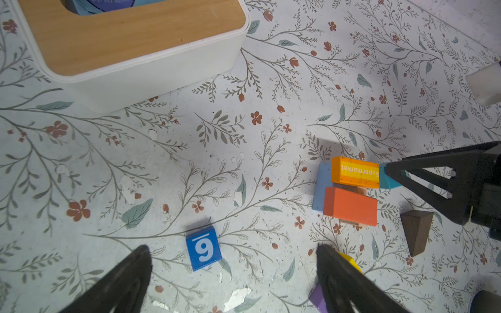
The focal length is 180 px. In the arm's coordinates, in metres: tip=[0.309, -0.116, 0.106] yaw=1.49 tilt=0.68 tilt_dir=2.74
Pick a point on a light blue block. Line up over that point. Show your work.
Light blue block: at (202, 244)
Spot straight below the gripper: (210, 221)
Error right in the picture ≈ -0.010 m
Error up in the picture ≈ -0.017 m
Picture right, in the arm's axes = (cos(yaw), sin(yaw)) = (cos(1.49), sin(1.49)) = (0.081, 0.997)
Picture up, in the arm's axes = (-sin(yaw), cos(yaw)) = (-0.997, 0.081)
Move = error right · picture right + error up · picture up = -0.010 · (0.081, 0.997) + (-0.017) · (-0.997, 0.081) = (0.016, -0.011) m
Goal = tip + move = (0.309, -0.116) + (0.016, -0.011) = (0.325, -0.127) m
Distance to move = √(0.016² + (-0.011)²) = 0.019 m
Already lined up (within 0.02 m)? 0.019 < 0.02, so yes
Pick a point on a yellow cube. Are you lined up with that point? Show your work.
Yellow cube: at (353, 172)
Spot straight below the gripper: (210, 221)
Error right in the picture ≈ 0.159 m
Error up in the picture ≈ 0.050 m
Picture right, in the arm's axes = (cos(yaw), sin(yaw)) = (cos(1.49), sin(1.49)) = (0.081, 0.997)
Picture up, in the arm's axes = (-sin(yaw), cos(yaw)) = (-0.997, 0.081)
Move = error right · picture right + error up · picture up = 0.159 · (0.081, 0.997) + 0.050 · (-0.997, 0.081) = (-0.037, 0.163) m
Goal = tip + move = (0.309, -0.116) + (-0.037, 0.163) = (0.272, 0.047) m
Distance to move = √((-0.037)² + 0.163²) = 0.167 m
Lined up (within 0.02 m)? 0.167 ≥ 0.02, so no
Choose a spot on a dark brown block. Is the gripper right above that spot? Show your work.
Dark brown block: at (416, 220)
Spot straight below the gripper: (210, 221)
Error right in the picture ≈ 0.291 m
Error up in the picture ≈ -0.009 m
Picture right, in the arm's axes = (cos(yaw), sin(yaw)) = (cos(1.49), sin(1.49)) = (0.081, 0.997)
Picture up, in the arm's axes = (-sin(yaw), cos(yaw)) = (-0.997, 0.081)
Move = error right · picture right + error up · picture up = 0.291 · (0.081, 0.997) + (-0.009) · (-0.997, 0.081) = (0.033, 0.289) m
Goal = tip + move = (0.309, -0.116) + (0.033, 0.289) = (0.342, 0.173) m
Distance to move = √(0.033² + 0.289²) = 0.291 m
Lined up (within 0.02 m)? 0.291 ≥ 0.02, so no
